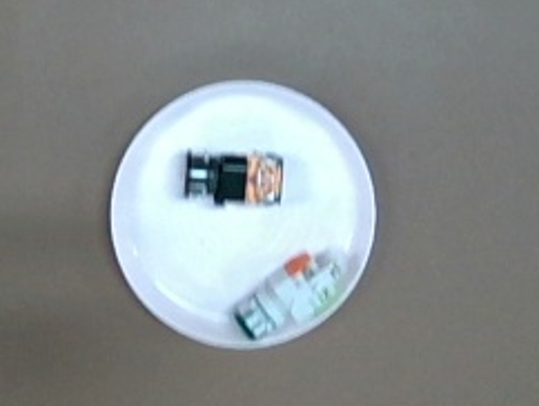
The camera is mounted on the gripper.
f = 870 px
How wide must the gripper open to fit around the white plate at 192,257? Answer: About 18.4 centimeters
